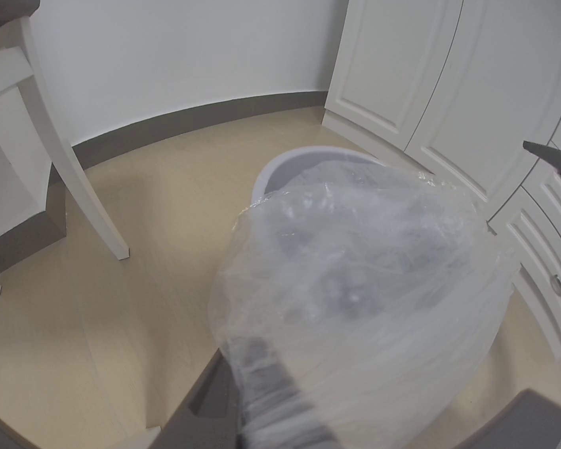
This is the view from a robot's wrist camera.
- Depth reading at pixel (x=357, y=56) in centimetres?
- Somewhere near 64.7 cm.
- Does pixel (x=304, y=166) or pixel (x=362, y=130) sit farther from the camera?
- Pixel (x=362, y=130), it's more distant.
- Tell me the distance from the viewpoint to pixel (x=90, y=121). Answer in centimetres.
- Somewhere near 41.4 cm.
